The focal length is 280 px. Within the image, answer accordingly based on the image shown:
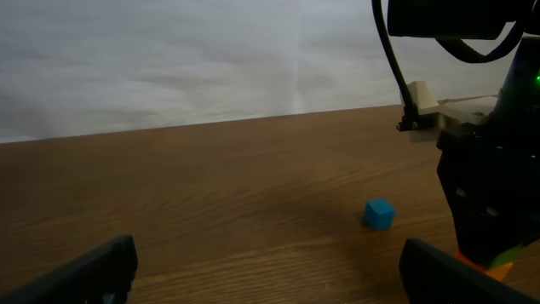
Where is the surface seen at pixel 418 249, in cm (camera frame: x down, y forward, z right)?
(3.0, 8.6, 4.7)

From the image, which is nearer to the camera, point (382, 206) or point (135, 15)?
point (382, 206)

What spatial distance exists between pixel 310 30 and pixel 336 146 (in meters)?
0.263

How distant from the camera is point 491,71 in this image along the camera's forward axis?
2.572ft

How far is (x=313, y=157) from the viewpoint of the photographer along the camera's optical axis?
0.508 m

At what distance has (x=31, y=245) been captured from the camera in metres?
0.320

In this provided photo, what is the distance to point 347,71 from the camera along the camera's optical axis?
0.669m

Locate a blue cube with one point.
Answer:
(379, 213)

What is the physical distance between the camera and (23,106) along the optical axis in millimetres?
520

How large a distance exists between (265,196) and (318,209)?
7.9cm

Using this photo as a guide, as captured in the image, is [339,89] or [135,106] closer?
[135,106]

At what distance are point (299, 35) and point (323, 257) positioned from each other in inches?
18.43

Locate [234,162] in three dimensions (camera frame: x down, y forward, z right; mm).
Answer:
(18, 488, -63)

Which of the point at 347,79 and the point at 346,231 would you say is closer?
the point at 346,231

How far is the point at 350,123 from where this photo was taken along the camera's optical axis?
0.643 meters

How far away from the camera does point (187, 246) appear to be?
0.325 metres

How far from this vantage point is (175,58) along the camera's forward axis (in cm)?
55.5

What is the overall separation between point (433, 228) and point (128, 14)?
603mm
